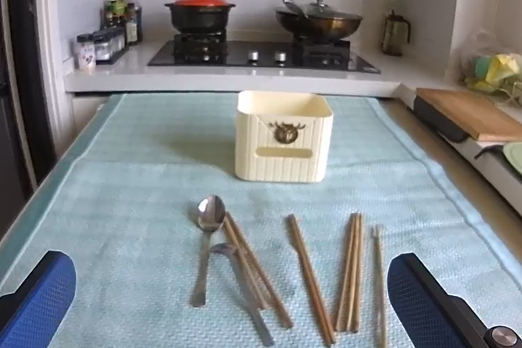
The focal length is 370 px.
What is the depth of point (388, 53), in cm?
144.6
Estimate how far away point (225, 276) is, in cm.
44.5
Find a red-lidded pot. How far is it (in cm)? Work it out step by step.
Pixel: (200, 14)
Edge pixels: (170, 12), (228, 12)
Span in pixels = 228 − 170 = 58 px
Actual span ≈ 19.7 cm
Depth = focal length × actual span / span in pixels = 370 × 19.7 / 58 = 125.7 cm
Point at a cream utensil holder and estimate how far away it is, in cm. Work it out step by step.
Pixel: (284, 132)
Edge pixels: (235, 135), (330, 139)
Span in pixels = √((330 − 235)² + (139 − 135)²) = 95 px
Actual span ≈ 15.8 cm
Depth = focal length × actual span / span in pixels = 370 × 15.8 / 95 = 61.5 cm
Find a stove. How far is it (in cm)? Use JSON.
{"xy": [187, 49], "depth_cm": 123.5}
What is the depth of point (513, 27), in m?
0.922
